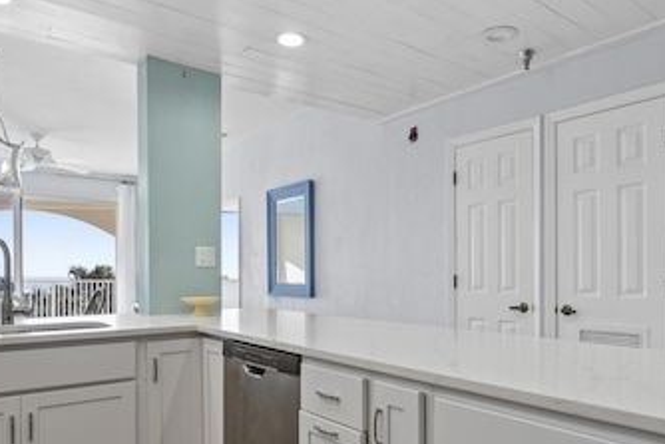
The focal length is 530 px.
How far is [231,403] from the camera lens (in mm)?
2115

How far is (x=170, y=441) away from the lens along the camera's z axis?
232 cm

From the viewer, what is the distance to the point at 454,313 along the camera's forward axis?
3511 mm

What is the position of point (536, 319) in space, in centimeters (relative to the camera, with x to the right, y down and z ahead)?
(121, 58, 301)

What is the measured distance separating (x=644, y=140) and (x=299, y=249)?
3.21m

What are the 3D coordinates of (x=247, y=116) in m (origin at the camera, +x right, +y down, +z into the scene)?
(-0.78, -0.97, 5.12)

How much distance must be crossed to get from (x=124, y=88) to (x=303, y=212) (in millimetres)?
1813

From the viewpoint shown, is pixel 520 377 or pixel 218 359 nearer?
pixel 520 377

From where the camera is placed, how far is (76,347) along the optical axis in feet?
7.05

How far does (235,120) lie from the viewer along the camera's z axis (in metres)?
5.24

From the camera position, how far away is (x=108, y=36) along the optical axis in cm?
278

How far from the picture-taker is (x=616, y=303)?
2.67m

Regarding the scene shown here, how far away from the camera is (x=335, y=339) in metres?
1.85

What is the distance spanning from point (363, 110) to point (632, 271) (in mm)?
2168

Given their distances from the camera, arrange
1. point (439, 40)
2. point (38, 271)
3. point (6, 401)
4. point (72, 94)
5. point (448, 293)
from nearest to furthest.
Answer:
point (6, 401) → point (439, 40) → point (448, 293) → point (72, 94) → point (38, 271)

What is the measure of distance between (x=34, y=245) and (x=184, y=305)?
6.35 metres

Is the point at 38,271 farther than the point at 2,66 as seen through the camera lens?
Yes

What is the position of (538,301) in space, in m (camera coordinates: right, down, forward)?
(1.21, 0.48, 3.00)

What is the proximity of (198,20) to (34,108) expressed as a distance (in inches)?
119

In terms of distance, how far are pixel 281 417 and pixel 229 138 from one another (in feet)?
15.4

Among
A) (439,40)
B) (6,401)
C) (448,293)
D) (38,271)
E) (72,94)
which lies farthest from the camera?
(38,271)

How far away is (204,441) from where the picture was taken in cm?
240

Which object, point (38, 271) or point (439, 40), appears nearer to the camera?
point (439, 40)
